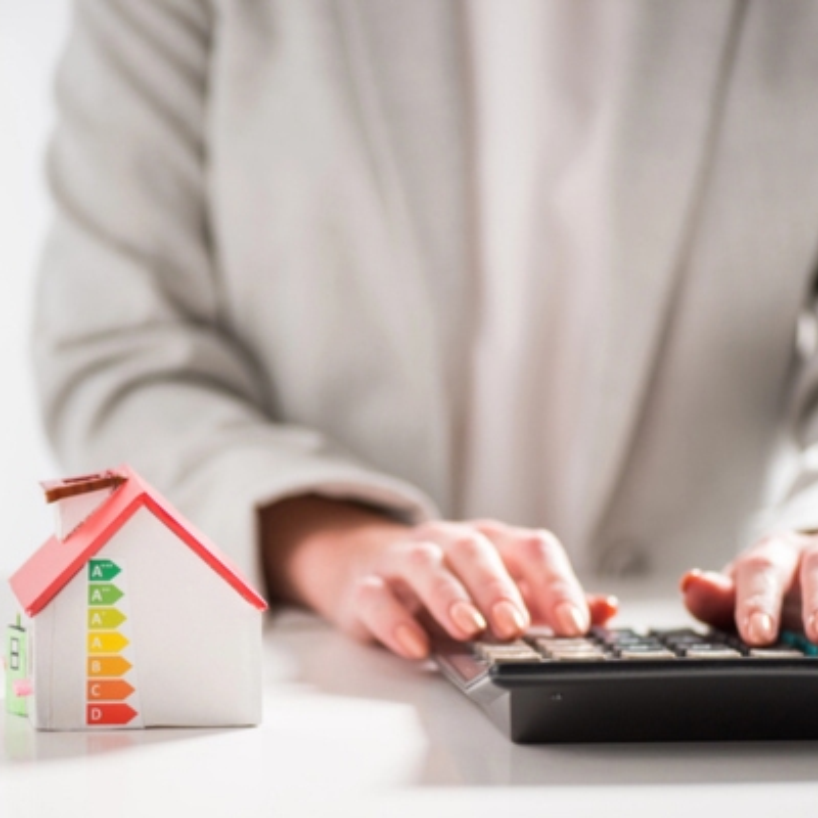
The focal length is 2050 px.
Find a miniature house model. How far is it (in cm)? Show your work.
Pixel: (131, 618)
Endpoints: (43, 483), (228, 724)
Size in the image = √((228 - 43)² + (724 - 483)²) = 304 px
Real size ≈ 10.6 cm
Depth = focal length × real size / size in the image = 2050 × 10.6 / 304 = 71.5 cm
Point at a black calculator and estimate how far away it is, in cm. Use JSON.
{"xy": [688, 686], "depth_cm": 68.0}
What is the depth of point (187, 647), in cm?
71.2
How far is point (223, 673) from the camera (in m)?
0.72
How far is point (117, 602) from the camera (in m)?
0.71
